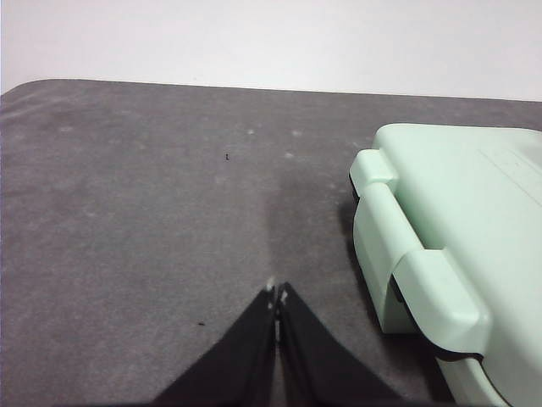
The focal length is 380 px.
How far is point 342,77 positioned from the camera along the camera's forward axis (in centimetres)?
68.8

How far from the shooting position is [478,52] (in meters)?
0.676

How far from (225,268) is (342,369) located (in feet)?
0.749

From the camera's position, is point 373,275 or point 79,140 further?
point 79,140

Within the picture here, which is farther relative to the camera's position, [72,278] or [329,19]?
[329,19]

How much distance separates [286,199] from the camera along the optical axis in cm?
38.5

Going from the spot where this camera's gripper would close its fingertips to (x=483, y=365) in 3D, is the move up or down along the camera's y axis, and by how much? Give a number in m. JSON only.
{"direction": "down", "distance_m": 0.044}

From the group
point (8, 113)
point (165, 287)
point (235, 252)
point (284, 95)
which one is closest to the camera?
point (165, 287)

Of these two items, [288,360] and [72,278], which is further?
[72,278]

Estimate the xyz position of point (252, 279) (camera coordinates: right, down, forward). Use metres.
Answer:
(-0.018, 0.057, 0.288)

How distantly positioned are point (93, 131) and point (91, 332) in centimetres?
32.4

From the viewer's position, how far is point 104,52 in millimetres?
640

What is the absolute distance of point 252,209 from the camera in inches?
14.42

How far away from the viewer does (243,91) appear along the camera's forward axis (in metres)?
0.670

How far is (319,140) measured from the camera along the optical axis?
0.514 metres

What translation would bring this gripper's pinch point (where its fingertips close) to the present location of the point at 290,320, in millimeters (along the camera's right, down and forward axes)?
(2, -1, -28)

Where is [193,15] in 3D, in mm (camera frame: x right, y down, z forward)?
(-134, -300, 617)

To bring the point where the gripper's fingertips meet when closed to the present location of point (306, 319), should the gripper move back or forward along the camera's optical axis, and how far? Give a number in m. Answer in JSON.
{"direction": "back", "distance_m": 0.028}

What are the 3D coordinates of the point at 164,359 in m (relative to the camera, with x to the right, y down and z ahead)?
(-0.067, 0.092, 0.229)

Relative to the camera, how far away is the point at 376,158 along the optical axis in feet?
0.984

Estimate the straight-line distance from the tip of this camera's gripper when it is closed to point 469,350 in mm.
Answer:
110

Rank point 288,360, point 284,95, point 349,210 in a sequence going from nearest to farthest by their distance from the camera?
point 288,360 < point 349,210 < point 284,95

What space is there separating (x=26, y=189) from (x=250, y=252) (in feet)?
0.751

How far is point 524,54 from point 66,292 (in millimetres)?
787

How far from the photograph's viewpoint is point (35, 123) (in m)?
0.497

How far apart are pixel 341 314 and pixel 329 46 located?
523 millimetres

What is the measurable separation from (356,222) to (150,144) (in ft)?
0.948
